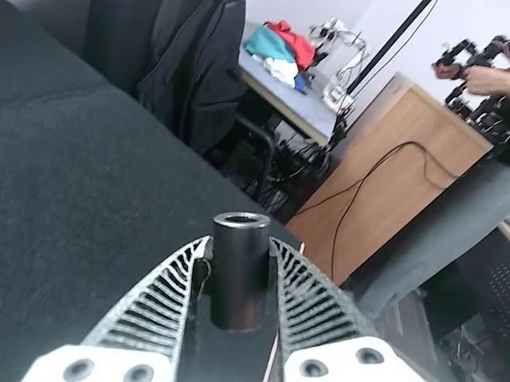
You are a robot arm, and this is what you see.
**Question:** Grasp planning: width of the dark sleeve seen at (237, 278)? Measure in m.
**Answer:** 0.020 m

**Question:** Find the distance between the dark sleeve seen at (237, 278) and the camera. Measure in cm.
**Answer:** 12.1 cm

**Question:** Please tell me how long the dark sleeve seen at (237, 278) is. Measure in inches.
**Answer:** 1.6 in

